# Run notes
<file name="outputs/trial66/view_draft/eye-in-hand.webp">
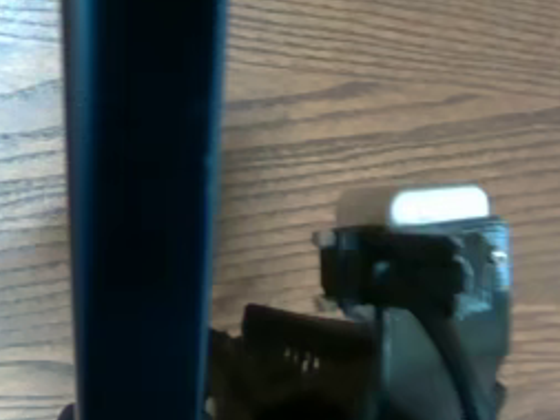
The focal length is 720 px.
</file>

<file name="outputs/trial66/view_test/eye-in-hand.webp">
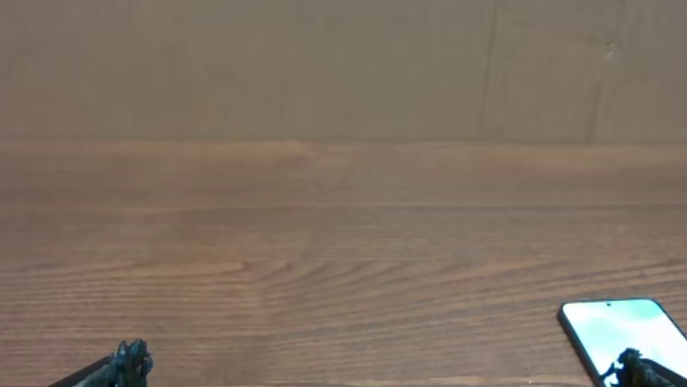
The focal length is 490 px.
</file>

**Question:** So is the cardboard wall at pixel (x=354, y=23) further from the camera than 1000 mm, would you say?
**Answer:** no

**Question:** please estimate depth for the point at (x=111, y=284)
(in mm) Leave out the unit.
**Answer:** 385

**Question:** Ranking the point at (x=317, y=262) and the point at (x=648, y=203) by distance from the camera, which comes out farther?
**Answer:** point at (x=648, y=203)

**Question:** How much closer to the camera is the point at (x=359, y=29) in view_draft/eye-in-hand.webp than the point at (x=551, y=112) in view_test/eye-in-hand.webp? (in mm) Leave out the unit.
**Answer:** 264

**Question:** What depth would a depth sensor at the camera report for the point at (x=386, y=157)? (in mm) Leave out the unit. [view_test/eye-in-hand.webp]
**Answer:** 577

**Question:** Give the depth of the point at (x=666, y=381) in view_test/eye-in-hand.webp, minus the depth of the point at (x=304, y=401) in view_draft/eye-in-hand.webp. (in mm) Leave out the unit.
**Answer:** -144

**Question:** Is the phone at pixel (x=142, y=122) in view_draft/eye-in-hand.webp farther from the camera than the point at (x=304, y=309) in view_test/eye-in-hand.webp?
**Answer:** no

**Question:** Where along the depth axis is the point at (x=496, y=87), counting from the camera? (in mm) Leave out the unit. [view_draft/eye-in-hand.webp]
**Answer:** 405

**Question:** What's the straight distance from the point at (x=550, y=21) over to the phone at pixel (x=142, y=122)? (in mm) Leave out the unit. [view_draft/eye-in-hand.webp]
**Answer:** 410

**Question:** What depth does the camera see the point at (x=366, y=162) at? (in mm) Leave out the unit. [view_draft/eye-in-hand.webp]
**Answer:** 362

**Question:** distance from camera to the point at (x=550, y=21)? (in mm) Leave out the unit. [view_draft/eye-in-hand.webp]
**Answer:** 417

